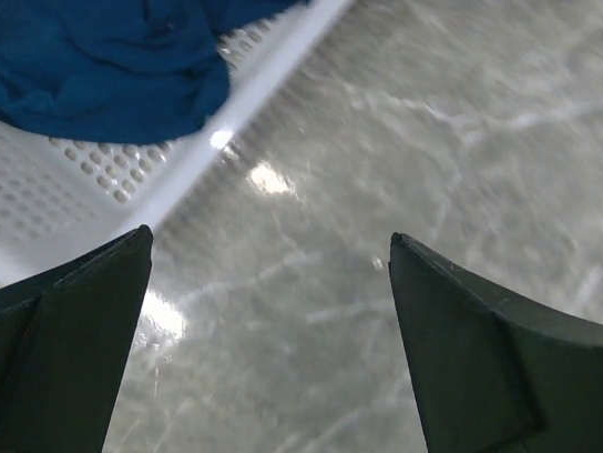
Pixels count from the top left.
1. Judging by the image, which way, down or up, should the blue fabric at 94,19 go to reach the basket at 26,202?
down
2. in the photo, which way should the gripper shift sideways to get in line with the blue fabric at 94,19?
left
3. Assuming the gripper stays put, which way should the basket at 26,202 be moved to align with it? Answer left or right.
right
